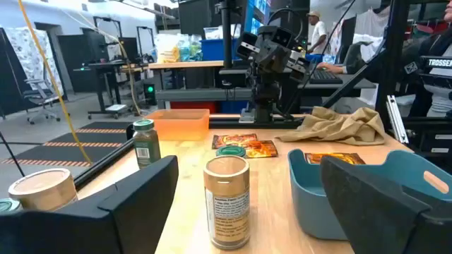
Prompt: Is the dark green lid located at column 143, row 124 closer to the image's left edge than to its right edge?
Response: yes

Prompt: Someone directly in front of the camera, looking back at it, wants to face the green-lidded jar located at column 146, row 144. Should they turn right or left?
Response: right

